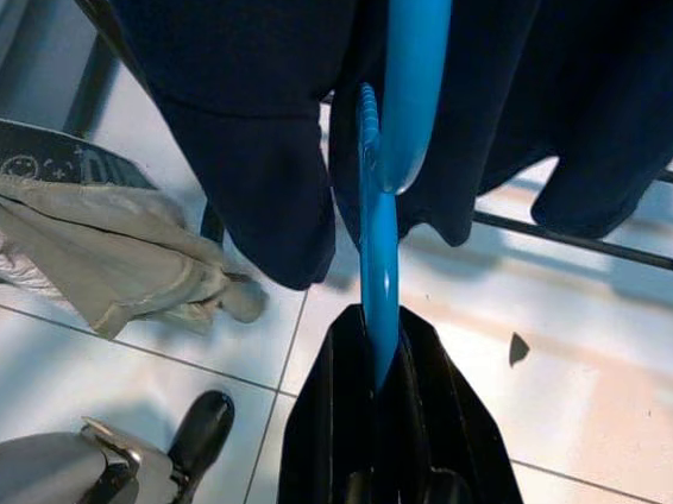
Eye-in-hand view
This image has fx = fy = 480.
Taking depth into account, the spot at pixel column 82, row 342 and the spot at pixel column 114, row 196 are 48.9cm apart.
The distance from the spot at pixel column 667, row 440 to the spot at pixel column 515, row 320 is 25.2cm.
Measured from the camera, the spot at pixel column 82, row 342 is 69.9cm away.
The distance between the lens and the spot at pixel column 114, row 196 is 30.3cm.
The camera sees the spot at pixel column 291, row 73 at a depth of 15.2cm.
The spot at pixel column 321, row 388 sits 7.6cm from the camera.
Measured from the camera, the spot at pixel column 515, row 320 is 67.8cm away.
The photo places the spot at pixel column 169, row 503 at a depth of 61.7cm.
